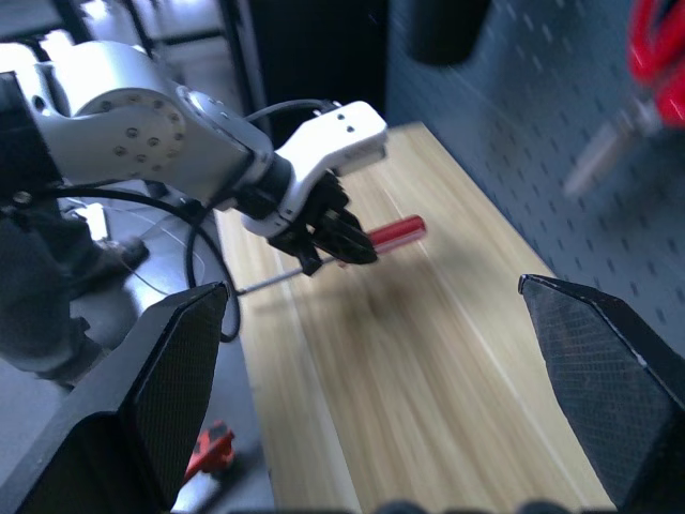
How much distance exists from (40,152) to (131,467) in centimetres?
21.0

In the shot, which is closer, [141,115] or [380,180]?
[141,115]

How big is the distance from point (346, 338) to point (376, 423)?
0.076 metres

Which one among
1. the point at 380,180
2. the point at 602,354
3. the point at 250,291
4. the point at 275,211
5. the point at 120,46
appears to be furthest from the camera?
the point at 380,180

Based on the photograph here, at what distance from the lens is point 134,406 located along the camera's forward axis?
61 millimetres

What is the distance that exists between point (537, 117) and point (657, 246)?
0.484 feet

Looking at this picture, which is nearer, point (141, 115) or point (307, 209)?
point (141, 115)

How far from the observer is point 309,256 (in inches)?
13.26

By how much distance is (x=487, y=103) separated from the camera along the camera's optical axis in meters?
0.433

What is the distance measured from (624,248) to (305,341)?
10.16 inches

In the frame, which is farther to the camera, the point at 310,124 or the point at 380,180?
the point at 380,180

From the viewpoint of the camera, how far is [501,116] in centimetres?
41.5

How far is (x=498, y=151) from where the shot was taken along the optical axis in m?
0.436

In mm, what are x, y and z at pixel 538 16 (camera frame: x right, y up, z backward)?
(161, 192, -332)

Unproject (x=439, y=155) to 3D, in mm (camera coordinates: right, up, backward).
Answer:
(128, 127, -529)

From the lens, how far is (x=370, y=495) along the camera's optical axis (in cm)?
27.8

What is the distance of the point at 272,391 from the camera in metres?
0.333

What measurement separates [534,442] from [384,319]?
145mm

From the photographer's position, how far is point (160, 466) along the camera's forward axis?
0.220ft

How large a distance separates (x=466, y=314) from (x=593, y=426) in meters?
0.300

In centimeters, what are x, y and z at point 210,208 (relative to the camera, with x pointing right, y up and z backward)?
(-8.9, 3.4, -29.4)

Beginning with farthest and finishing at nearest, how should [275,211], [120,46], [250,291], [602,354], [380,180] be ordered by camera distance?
[380,180] > [250,291] > [275,211] > [120,46] > [602,354]

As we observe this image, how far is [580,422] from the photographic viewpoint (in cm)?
8.0
